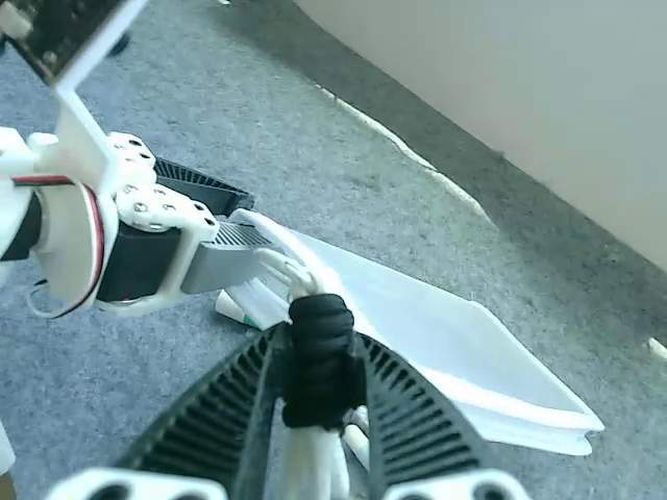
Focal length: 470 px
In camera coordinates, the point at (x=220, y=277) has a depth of 7.0 inches.
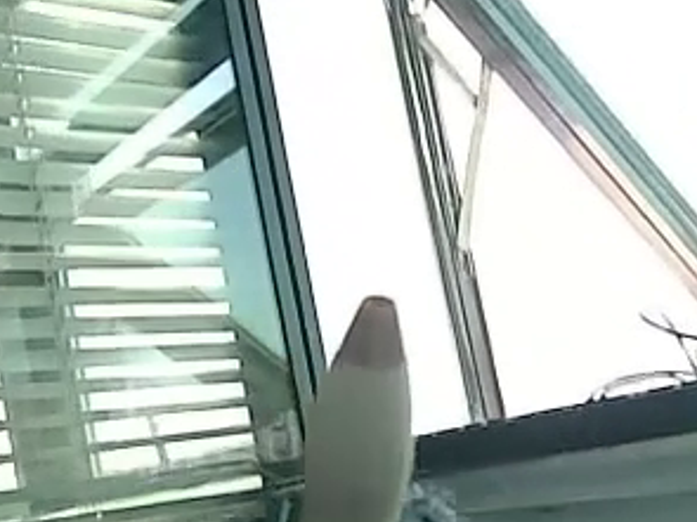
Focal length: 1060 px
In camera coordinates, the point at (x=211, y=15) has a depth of 33.3 inches.
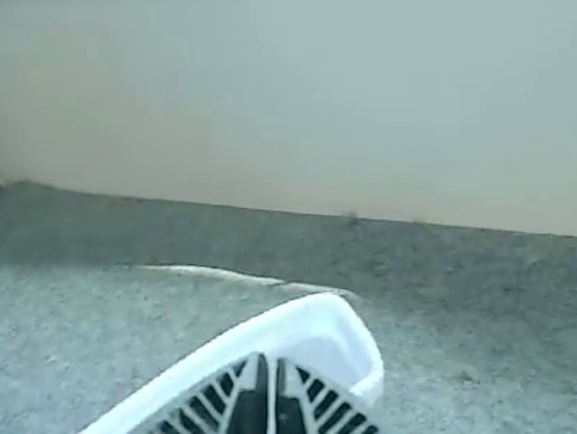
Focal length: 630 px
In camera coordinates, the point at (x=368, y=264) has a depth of 19.0 inches.
